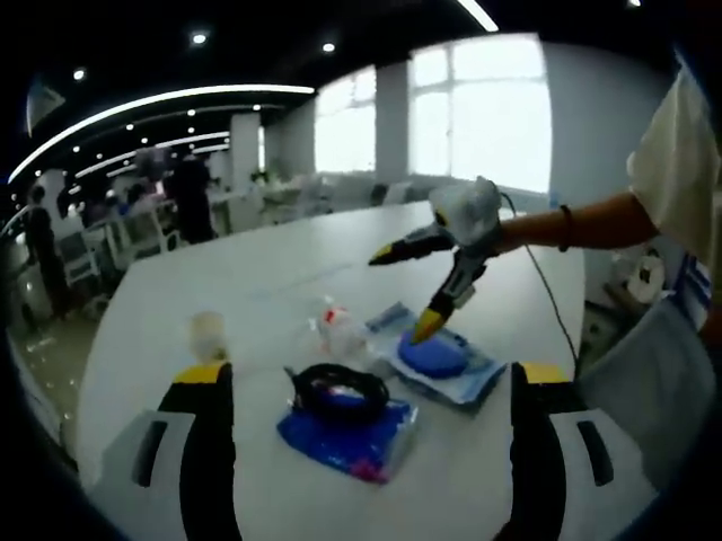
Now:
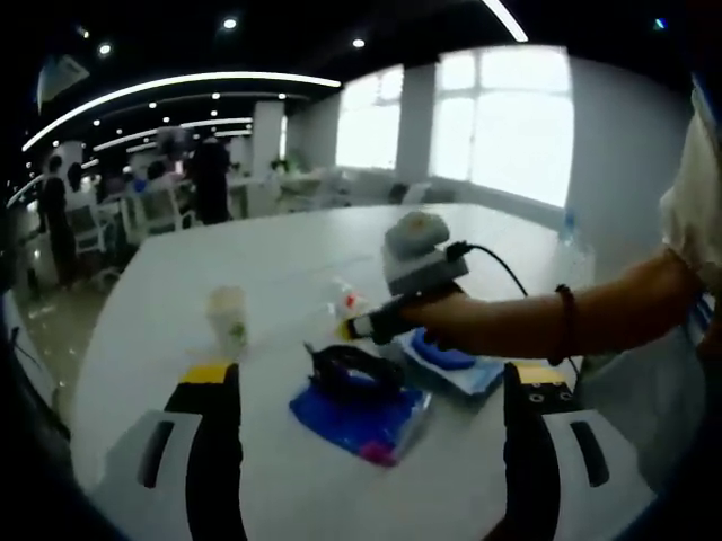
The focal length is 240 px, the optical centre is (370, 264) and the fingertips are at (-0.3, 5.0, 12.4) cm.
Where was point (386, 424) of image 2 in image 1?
[374, 440]
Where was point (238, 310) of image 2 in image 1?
[218, 336]
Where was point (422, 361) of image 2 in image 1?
[409, 372]
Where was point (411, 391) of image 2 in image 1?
[398, 406]
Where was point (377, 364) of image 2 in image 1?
[363, 379]
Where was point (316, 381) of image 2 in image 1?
[297, 408]
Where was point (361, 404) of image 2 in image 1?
[347, 423]
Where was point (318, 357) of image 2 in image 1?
[299, 381]
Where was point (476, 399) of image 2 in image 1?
[467, 408]
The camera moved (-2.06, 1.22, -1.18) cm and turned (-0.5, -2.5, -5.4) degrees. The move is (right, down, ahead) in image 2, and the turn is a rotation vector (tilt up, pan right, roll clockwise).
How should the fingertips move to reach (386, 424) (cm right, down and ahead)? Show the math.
Match in image 1: (374, 440)
Lens distortion: too large to triangulate
Estimated depth ≈ 20.0 cm
Right of the camera ≈ 1.6 cm
Down from the camera ≈ 16.0 cm
From the fingertips = (right, down, depth) − fingertips = (1.6, 16.0, 20.0) − (-0.3, 5.0, 12.4) = (1.9, 11.0, 7.6) cm
Would the fingertips close on that exact spot? no
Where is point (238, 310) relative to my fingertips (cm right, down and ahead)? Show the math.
Match in image 1: (218, 336)
Lens distortion: too large to triangulate
Estimated depth ≈ 26.7 cm
Right of the camera ≈ -16.7 cm
Down from the camera ≈ 5.9 cm
From the fingertips = (right, down, depth) − fingertips = (-16.7, 5.9, 26.7) − (-0.3, 5.0, 12.4) = (-16.4, 0.9, 14.3) cm
Would the fingertips close on that exact spot? no
